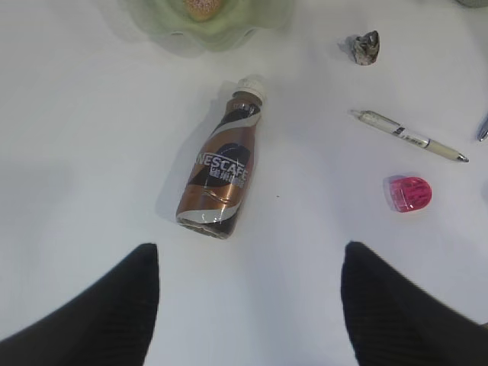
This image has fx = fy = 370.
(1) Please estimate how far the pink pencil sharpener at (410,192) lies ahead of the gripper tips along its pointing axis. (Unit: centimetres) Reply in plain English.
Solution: The forward offset of the pink pencil sharpener at (410,192) from the gripper's fingertips along the tool axis is 28.1 centimetres.
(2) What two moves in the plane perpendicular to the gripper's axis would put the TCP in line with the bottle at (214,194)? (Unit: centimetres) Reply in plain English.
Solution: Aligning the claw with the bottle at (214,194) in the tool frame takes 3.1 centimetres left and 7.1 centimetres down.
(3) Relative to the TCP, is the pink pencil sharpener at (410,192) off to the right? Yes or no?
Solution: yes
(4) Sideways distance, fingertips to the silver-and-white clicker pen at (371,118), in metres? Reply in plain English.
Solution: The sideways correction needed to align the end effector with the silver-and-white clicker pen at (371,118) is 0.143 metres right.
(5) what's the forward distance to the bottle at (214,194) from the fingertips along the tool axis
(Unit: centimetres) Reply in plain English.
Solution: In the gripper's forward direction, the gap from the tips to the bottle at (214,194) measures 21.0 centimetres.
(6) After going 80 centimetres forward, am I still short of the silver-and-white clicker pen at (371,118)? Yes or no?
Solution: no
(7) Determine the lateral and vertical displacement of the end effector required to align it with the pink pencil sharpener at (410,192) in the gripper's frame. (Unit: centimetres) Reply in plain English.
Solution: The alignment correction needed for the pink pencil sharpener at (410,192) in the gripper frame is 17.9 centimetres right and 10.0 centimetres down.
